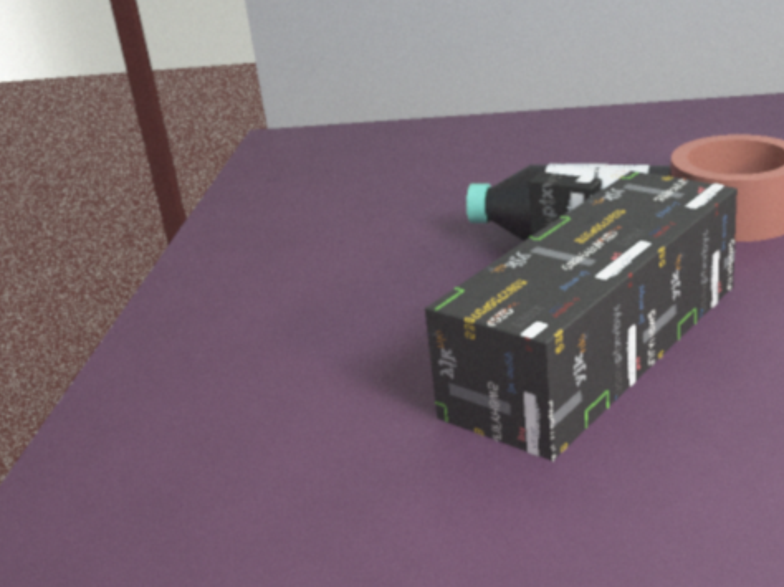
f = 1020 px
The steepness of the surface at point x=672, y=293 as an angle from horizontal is 90 degrees.
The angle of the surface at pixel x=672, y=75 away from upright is 0 degrees.
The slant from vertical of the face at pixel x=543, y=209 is 0 degrees.
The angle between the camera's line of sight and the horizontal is 27 degrees.
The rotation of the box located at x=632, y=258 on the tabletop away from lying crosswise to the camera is 49 degrees.
